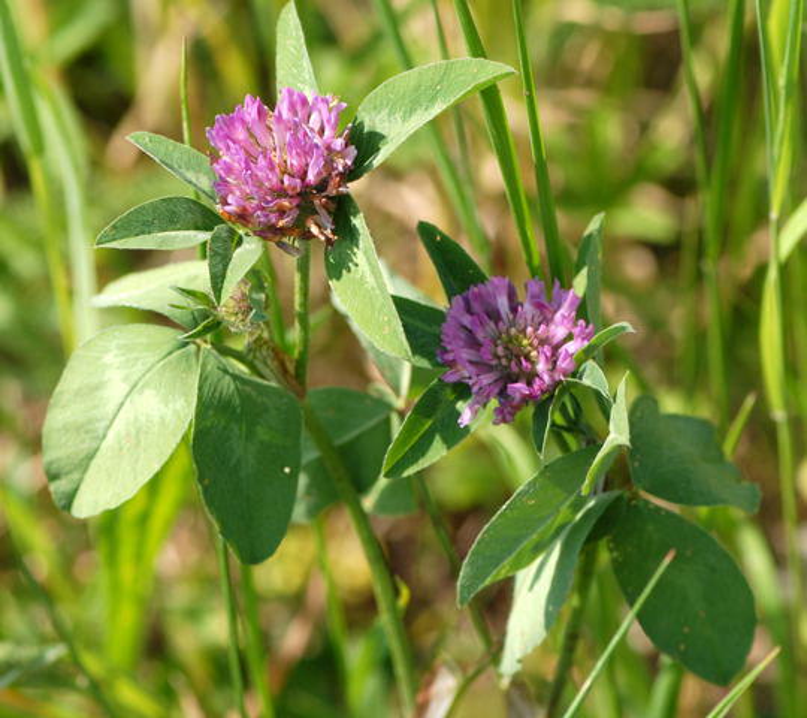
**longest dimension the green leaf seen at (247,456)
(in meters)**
0.036 m.

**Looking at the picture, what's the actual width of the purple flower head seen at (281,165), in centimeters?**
2.4 cm.

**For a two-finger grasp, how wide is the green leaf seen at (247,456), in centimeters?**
1.8 cm.

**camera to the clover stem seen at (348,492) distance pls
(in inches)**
12.2 in.

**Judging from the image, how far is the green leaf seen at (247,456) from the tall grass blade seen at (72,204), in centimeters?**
16.5 cm.

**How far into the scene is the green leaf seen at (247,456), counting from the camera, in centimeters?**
28.7 cm.

